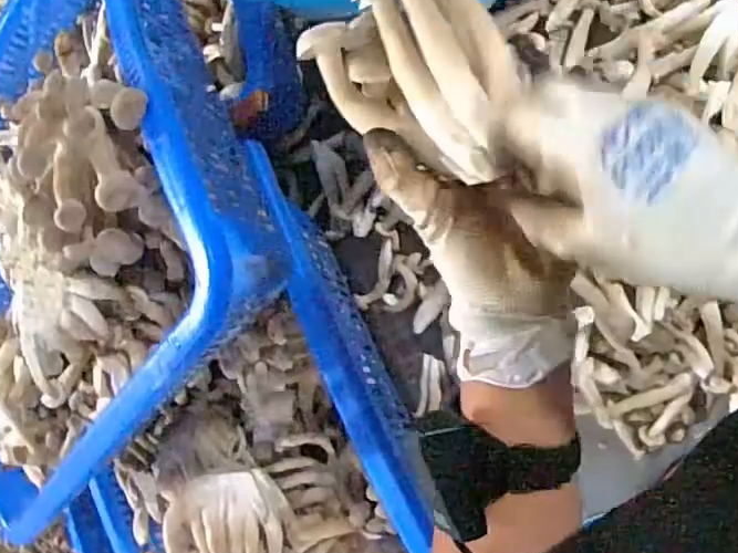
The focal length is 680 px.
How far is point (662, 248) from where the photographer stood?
0.25m

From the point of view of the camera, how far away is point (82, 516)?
2.915 ft

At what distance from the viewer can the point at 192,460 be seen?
2.448 feet

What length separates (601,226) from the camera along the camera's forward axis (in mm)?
263

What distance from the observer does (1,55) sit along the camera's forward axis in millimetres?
687

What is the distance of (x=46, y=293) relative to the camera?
1.759 ft
